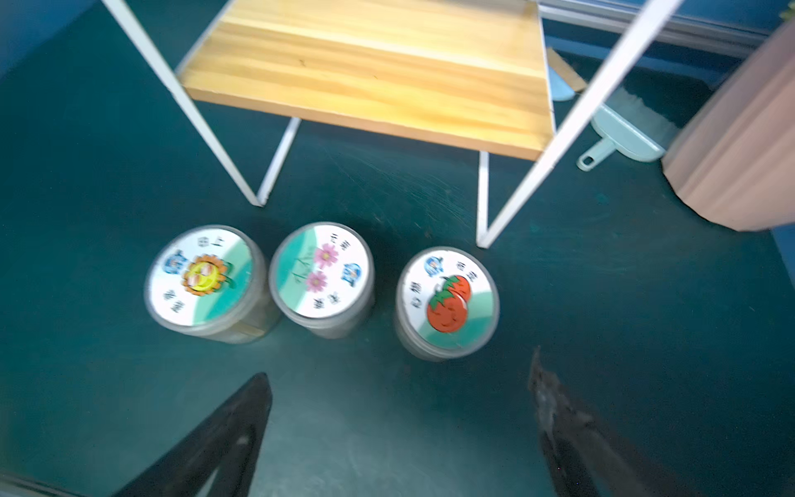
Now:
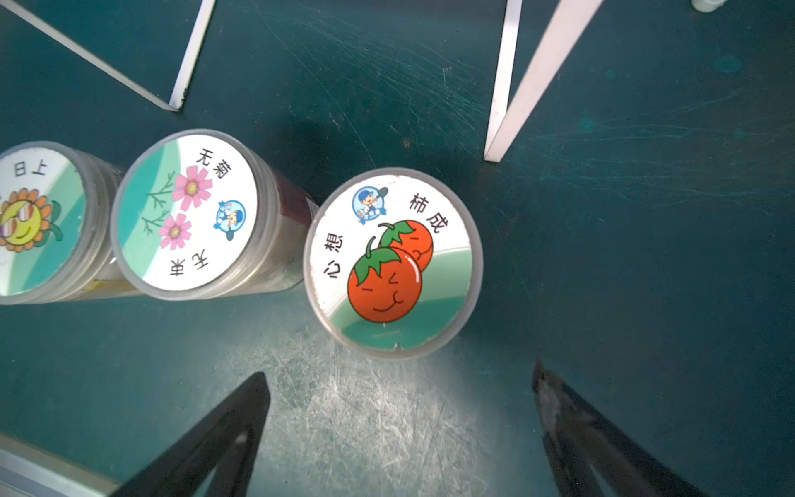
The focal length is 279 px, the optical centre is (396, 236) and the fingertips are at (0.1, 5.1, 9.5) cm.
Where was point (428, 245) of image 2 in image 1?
[468, 289]
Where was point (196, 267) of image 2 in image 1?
[331, 303]
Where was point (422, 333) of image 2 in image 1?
[470, 338]
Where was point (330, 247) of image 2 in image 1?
[413, 289]
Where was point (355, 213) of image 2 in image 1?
[425, 270]
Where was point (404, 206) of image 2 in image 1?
[453, 267]
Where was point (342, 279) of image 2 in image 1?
[422, 308]
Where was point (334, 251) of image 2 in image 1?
[416, 292]
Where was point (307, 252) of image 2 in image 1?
[400, 293]
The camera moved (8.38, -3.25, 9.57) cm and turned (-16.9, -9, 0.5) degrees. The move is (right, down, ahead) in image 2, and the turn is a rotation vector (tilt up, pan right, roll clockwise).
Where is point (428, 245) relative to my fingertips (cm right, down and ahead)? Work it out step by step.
Match in image 1: (468, 289)
Lens distortion: small
Corrected for the turn = (468, 289) rotated by (16.9, 9, -0.5) degrees = (516, 206)
Shift in x = 516 - 428 = 88 px
Pixels from centre = 516 - 396 = 120 px
Depth = (focal length * move right - pixels from centre * move ahead) / shift = (279 * 8.38 - 120 * 9.57) / 88 = (2338.02 - 1148.4) / 88 = 1189.62 / 88 = 13.5 cm
Right of the camera = (x - centre x) * depth / focal length = (428 - 396) * 13.5 / 279 = 1.5 cm
Down from the camera = (y - centre y) * depth / focal length = (245 - 236) * 13.5 / 279 = 0.4 cm
From the fingertips = (right, down, depth) - fingertips = (1.5, 0.4, 13.5) - (0.1, 5.1, 9.5) = (1.4, -4.7, 4.0) cm
Between the fingers? no
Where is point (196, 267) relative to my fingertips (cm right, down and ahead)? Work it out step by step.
Match in image 1: (331, 303)
Lens distortion: small
Corrected for the turn = (331, 303) rotated by (16.9, 9, -0.5) degrees = (377, 219)
Shift in x = 377 - 196 = 181 px
Pixels from centre = 377 - 396 = -19 px
Depth = (focal length * move right - pixels from centre * move ahead) / shift = (279 * 8.38 - (-19) * 9.57) / 181 = (2338.02 - (-181.83)) / 181 = 2519.85 / 181 = 13.9 cm
Right of the camera = (x - centre x) * depth / focal length = (196 - 396) * 13.9 / 279 = -10.0 cm
Down from the camera = (y - centre y) * depth / focal length = (267 - 236) * 13.9 / 279 = 1.5 cm
From the fingertips = (right, down, depth) - fingertips = (-10.0, 1.5, 13.9) - (0.1, 5.1, 9.5) = (-10.1, -3.6, 4.4) cm
Between the fingers? no
